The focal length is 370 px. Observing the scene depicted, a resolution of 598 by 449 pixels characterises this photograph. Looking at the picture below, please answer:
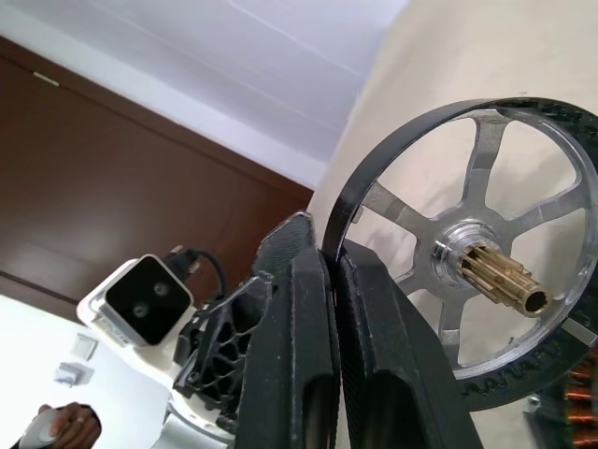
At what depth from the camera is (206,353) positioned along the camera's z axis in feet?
0.535

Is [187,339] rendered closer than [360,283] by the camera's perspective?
No

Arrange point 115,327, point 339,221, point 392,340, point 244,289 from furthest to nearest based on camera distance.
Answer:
point 115,327, point 244,289, point 339,221, point 392,340

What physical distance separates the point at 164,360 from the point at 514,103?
0.639ft

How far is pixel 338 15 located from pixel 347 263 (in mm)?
957

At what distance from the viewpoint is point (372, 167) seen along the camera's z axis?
8.7cm

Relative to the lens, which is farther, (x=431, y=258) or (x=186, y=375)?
(x=186, y=375)

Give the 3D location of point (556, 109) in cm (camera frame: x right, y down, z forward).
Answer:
(6.6, -2.9, 9.2)

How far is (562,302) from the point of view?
106 millimetres

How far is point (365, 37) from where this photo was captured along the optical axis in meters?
0.913

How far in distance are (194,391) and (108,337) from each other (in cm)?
6.6

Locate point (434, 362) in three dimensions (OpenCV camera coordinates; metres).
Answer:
(0.024, 0.024, 0.062)

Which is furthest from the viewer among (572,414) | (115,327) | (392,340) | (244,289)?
(115,327)

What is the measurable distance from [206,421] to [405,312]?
160mm

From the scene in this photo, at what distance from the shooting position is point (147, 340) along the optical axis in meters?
0.197

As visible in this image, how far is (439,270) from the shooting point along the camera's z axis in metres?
0.104

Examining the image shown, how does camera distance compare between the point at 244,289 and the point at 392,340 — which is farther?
the point at 244,289

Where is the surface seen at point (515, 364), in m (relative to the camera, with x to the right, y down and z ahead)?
(0.066, 0.042, 0.109)

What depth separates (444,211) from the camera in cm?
10.5

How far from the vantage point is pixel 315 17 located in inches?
35.81

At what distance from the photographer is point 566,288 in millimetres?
107

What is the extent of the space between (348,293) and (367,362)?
0.017 metres
